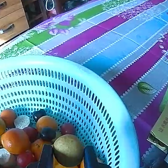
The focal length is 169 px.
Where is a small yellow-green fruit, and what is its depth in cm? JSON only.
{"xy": [68, 149], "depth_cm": 11.4}
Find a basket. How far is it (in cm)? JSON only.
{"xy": [82, 95], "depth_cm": 26.9}
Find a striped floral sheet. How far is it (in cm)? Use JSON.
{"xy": [123, 40], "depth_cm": 47.0}
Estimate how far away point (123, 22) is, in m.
0.536
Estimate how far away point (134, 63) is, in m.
0.409
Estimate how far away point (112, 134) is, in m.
0.214
